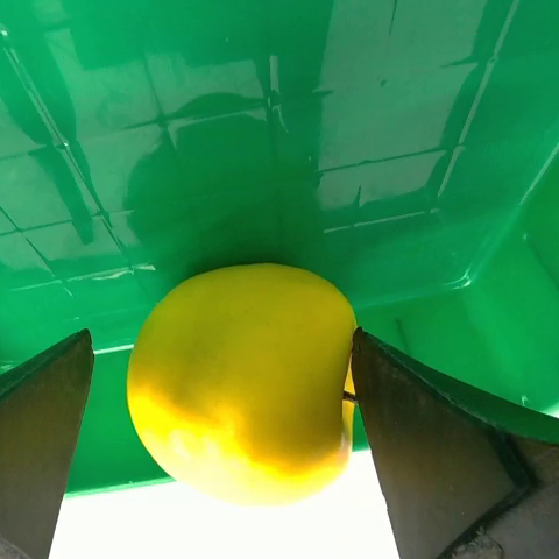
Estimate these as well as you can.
How wide must the gripper open to fit around the yellow fruit at pixel (240,379)? Reply in plain English.
Answer:
The estimated width of the yellow fruit at pixel (240,379) is 7.1 centimetres.
What's the camera's distance to the yellow fruit at pixel (240,379)? Reply in plain English.
Answer:
In camera coordinates, the yellow fruit at pixel (240,379) has a depth of 12.8 centimetres.
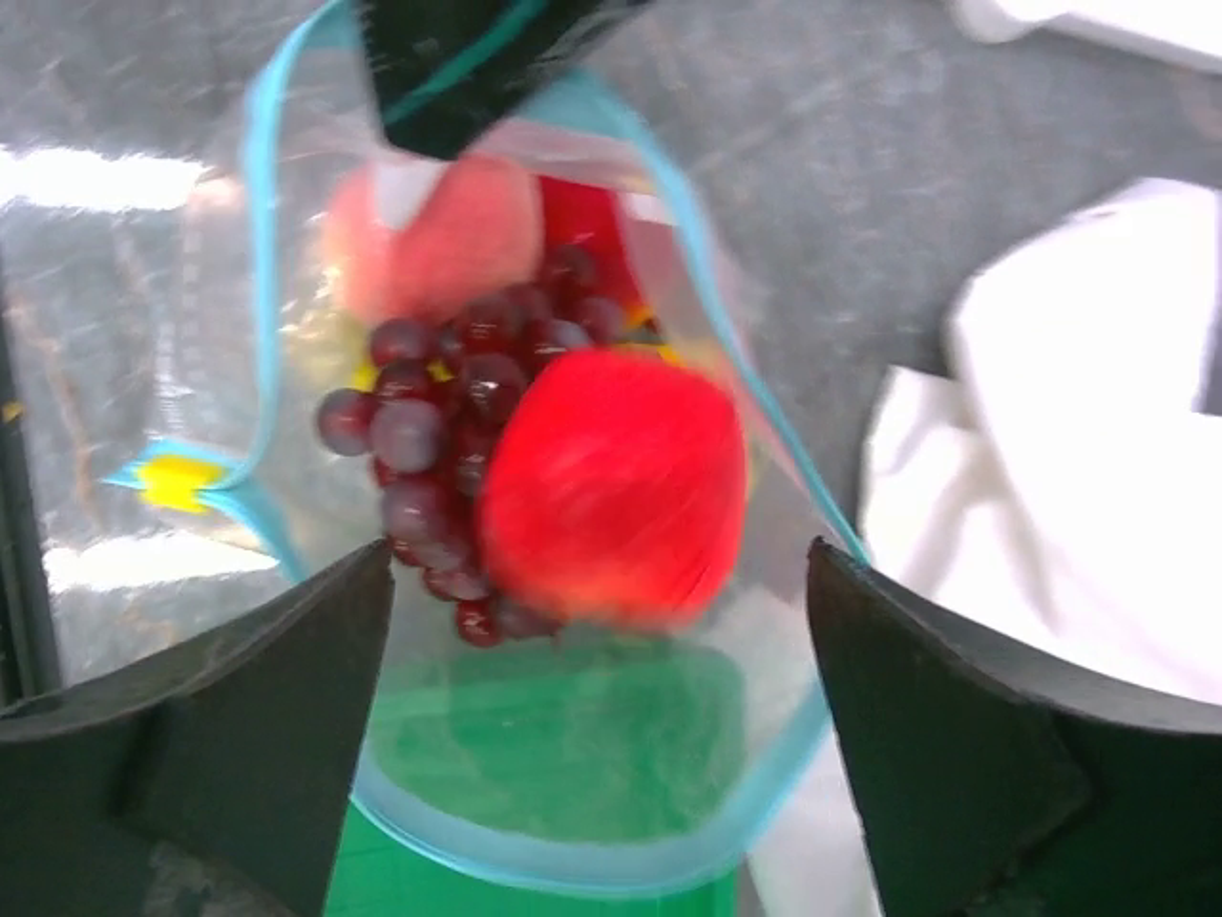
How wide must the gripper open to fit around the grape at pixel (424,440)? Reply in plain English.
Answer:
The estimated width of the grape at pixel (424,440) is 1.8 centimetres.
What's the camera's distance to the grape at pixel (424,440)? Reply in plain English.
Answer:
In camera coordinates, the grape at pixel (424,440) has a depth of 19.1 centimetres.
